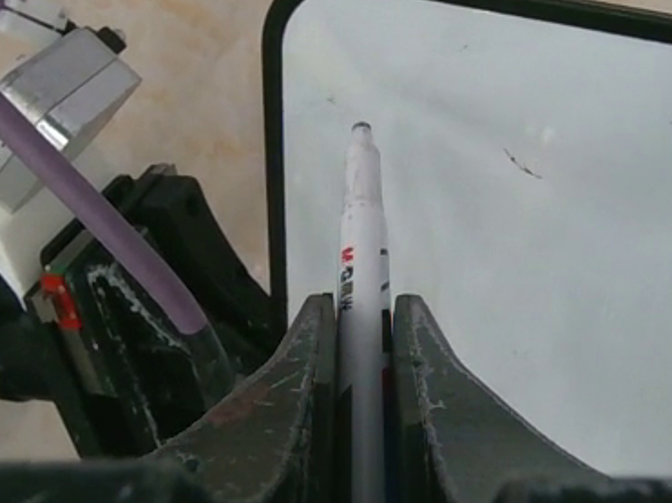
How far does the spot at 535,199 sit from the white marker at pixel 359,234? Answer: about 3 inches
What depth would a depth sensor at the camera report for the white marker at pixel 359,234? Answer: about 6 inches
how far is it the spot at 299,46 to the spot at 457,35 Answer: about 2 inches
